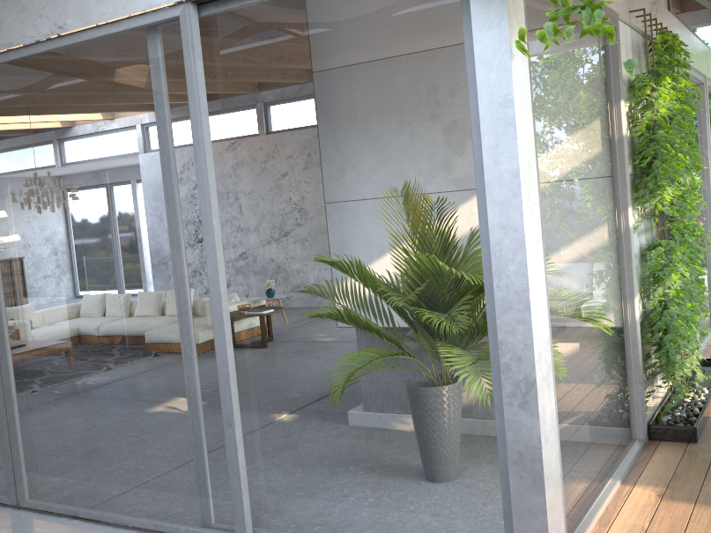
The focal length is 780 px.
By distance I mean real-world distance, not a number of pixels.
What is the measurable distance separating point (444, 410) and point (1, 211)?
9.76ft

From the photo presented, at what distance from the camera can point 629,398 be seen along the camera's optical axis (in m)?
4.67

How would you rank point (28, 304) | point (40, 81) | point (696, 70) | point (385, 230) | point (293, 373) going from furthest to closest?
point (696, 70) > point (28, 304) > point (40, 81) > point (293, 373) > point (385, 230)

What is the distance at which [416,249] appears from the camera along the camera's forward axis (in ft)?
11.2

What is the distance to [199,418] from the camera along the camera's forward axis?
13.4 feet

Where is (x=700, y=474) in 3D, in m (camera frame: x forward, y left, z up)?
(4.25, -1.91, -1.15)

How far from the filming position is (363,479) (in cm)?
370

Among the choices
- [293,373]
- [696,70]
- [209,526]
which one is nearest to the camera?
[293,373]

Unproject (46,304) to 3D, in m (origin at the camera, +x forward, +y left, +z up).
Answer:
(4.63, 1.79, -0.22)

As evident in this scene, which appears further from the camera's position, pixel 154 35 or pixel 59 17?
pixel 59 17

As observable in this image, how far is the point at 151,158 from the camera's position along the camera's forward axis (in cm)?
406

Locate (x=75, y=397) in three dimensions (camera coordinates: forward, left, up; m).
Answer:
(4.59, 1.61, -0.75)

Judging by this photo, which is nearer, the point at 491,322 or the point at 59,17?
the point at 491,322

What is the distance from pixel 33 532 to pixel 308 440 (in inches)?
73.6

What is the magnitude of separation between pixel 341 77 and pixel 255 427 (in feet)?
5.92

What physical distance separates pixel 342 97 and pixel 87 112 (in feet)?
5.15

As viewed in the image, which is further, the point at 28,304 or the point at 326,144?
the point at 28,304

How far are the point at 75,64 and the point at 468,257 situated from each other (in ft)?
8.05

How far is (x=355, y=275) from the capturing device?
141 inches

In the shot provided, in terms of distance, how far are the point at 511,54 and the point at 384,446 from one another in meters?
1.83

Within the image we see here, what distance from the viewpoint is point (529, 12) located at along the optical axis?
3.37 metres

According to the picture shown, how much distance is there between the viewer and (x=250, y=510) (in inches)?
161

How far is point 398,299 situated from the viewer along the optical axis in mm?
3487
